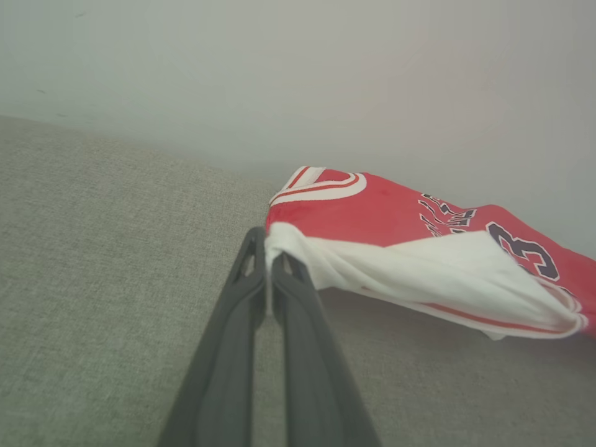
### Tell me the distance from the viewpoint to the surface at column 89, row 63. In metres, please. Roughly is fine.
The depth is 0.36 metres.

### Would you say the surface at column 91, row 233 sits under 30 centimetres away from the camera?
yes

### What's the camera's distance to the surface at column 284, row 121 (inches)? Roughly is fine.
Somewhere near 16 inches.

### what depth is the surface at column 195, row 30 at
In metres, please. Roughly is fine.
I'd say 0.34 metres.

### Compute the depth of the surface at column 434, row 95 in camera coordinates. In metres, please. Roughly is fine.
The surface at column 434, row 95 sits about 0.36 metres away.

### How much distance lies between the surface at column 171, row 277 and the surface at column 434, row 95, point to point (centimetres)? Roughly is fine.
I get 35 centimetres.

